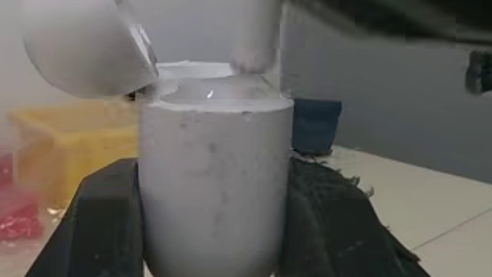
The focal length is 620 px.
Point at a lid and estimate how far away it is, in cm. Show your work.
Pixel: (88, 49)
Endpoints: (30, 56), (127, 4)
Size in pixels = sqrt((127 - 30)**2 + (56 - 4)**2) = 110 px
Physical size ~ 1.4 cm
Depth = focal length * physical size / size in pixels = 620 * 1.4 / 110 = 7.9 cm
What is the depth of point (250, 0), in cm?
7.2
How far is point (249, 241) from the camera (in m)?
0.079
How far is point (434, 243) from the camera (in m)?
0.510
